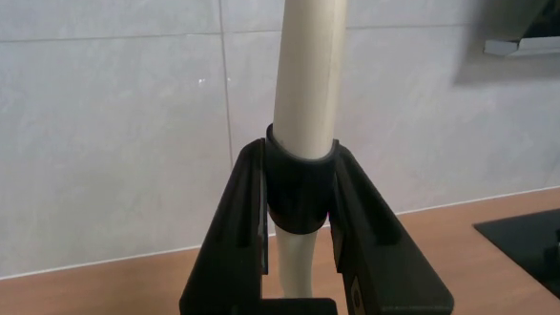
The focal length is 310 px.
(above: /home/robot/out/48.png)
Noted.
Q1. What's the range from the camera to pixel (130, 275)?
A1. ~51.0 cm.

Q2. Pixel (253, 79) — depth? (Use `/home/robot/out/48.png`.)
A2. ~47.4 cm.

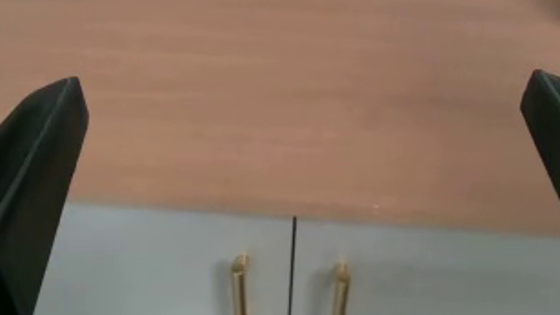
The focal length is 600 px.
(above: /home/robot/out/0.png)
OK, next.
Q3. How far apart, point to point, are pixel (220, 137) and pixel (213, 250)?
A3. ~8.0 cm.

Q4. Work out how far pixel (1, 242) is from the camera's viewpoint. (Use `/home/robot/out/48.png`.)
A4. ~48.1 cm.

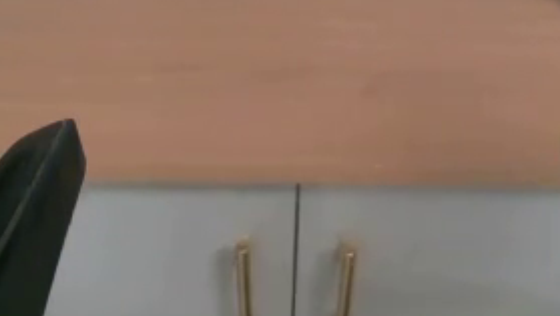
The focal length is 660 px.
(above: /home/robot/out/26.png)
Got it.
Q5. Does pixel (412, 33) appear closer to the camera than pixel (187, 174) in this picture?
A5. No.

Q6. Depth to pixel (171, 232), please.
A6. ~46.9 cm.

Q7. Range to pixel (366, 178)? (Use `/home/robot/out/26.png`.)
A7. ~41.4 cm.

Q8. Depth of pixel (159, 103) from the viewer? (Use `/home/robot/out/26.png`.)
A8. ~46.5 cm.

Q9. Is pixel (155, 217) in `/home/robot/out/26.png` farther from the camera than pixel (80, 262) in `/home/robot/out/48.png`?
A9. No.

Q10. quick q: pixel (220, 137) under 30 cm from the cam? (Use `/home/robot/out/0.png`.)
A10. No.

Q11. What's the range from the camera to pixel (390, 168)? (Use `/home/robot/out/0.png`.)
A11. ~40.6 cm.

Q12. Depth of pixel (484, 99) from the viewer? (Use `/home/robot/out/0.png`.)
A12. ~45.6 cm.

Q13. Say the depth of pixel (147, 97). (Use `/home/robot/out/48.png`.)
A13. ~44.3 cm.

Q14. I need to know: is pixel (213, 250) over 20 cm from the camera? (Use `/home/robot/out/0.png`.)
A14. Yes.

